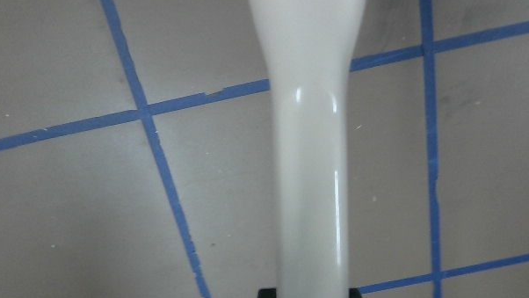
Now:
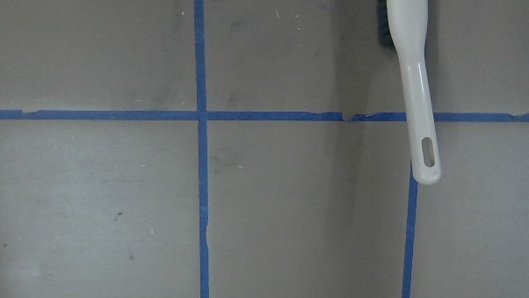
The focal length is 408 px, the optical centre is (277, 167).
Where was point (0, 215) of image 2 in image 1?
[201, 215]
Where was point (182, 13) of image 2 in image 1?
out of view
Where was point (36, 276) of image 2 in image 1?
[251, 268]
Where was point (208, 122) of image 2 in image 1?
[436, 56]
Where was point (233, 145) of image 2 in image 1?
[468, 79]
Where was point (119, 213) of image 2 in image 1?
hidden
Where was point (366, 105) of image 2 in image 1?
out of view
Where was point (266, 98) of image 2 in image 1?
[511, 8]
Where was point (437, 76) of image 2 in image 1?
out of view
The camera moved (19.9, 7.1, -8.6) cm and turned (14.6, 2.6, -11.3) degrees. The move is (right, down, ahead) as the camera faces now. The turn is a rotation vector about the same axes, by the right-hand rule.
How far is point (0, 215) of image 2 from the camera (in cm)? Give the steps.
Same point in image 1: (201, 215)
Lens distortion: small
With the camera's turn undone = (201, 215) rotated by (-14.6, -2.6, 11.3) degrees = (157, 307)
Shift in x = 157 - 0 = 157 px
Pixels from centre = 157 - 277 = -120 px
Depth = (focal length × move right - pixels from centre × move ahead) / shift = (408 × 19.9 - (-120) × (-8.6)) / 157 = (8119.2 - 1032) / 157 = 7087.2 / 157 = 45.1 cm
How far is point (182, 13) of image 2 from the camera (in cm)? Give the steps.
Same point in image 1: out of view, so can't triangulate
Depth ≈ 42.3 cm
